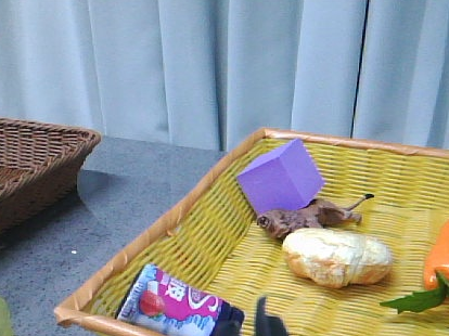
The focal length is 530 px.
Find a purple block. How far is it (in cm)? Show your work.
Pixel: (278, 177)
Opposite edges: (249, 199), (315, 164)
Apparent span = √((315 - 249)² + (199 - 164)²) = 75 px
Actual span ≈ 8.1 cm
Distance from the camera = focal length × actual span / apparent span = 530 × 8.1 / 75 = 57.2 cm
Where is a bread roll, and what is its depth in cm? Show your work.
Pixel: (336, 257)
Opposite edges: (284, 252), (392, 266)
Apparent span = √((392 - 284)² + (266 - 252)²) = 109 px
Actual span ≈ 9.4 cm
Distance from the camera = focal length × actual span / apparent span = 530 × 9.4 / 109 = 45.7 cm
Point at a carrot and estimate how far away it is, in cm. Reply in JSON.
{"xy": [448, 253], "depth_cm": 46.4}
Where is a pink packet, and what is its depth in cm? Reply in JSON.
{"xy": [178, 305], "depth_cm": 35.7}
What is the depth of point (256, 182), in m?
0.55
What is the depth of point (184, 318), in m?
0.35
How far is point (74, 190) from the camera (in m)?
0.68
